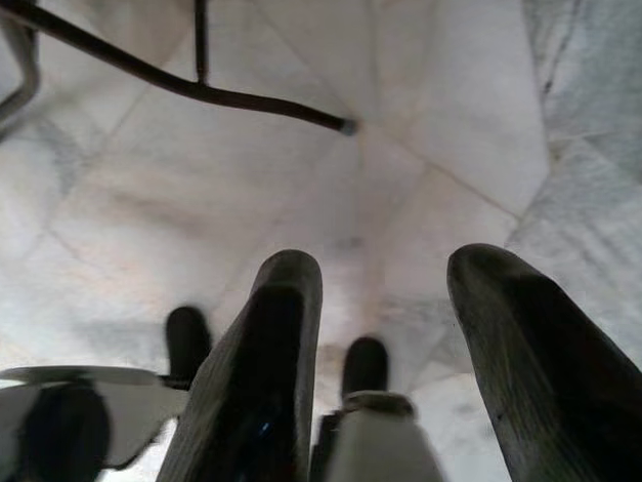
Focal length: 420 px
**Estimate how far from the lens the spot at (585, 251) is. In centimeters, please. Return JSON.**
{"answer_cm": 63.1}

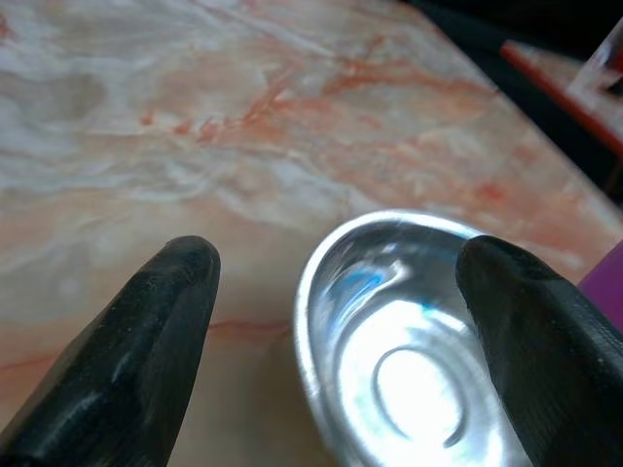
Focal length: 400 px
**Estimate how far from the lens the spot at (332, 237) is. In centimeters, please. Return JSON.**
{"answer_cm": 15.7}

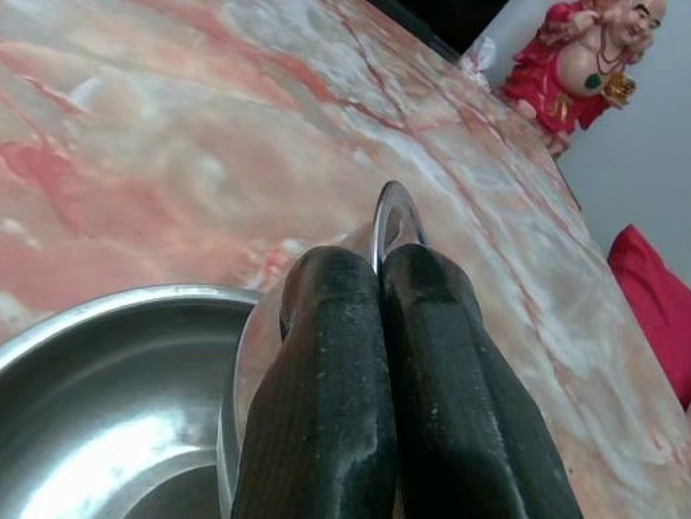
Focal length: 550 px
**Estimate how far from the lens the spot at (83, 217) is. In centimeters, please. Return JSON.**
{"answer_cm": 22.6}

